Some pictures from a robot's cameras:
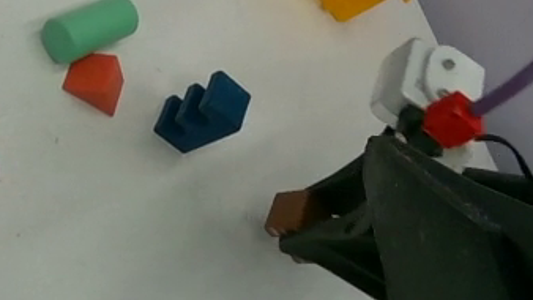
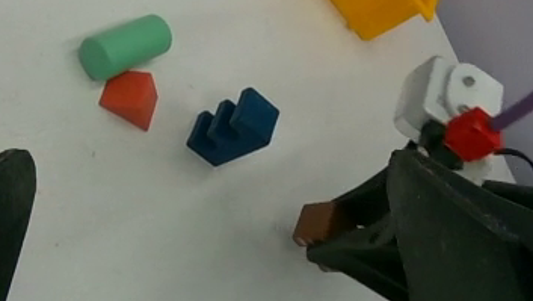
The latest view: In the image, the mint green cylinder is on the left.
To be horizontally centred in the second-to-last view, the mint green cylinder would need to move right.
